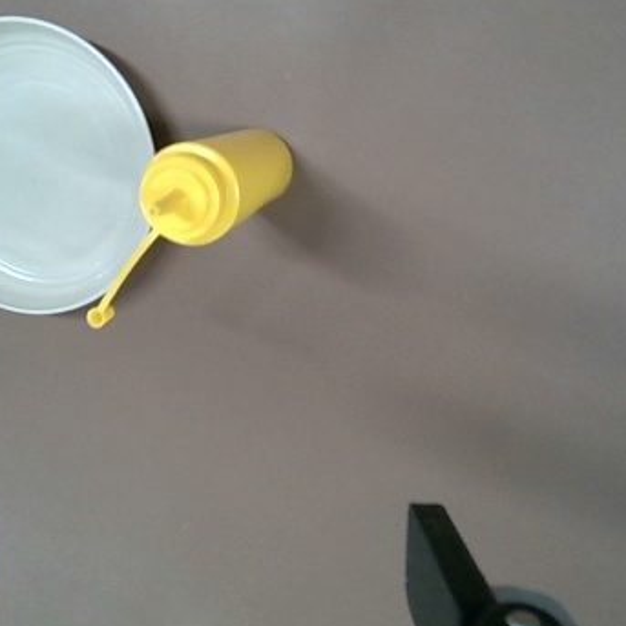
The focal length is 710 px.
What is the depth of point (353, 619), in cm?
51.5
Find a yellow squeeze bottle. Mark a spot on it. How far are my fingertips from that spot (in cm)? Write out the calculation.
Where the fingertips would meet: at (206, 519), depth: about 16.4 cm
Yellow squeeze bottle: at (205, 185), depth: about 31.1 cm
Ahead = object depth - fingertip depth = 31.1 - 16.4 = 14.7 cm
Right of the fingertips: about -1.0 cm
Down from the fingertips: about -9.4 cm
Straight-line distance = sqrt(ahead^2 + right^2 + down^2) = sqrt(14.7^2 + (-1.0)^2 + (-9.4)^2) = 17.5 cm
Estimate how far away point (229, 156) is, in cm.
33.0
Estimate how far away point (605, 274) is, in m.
0.416
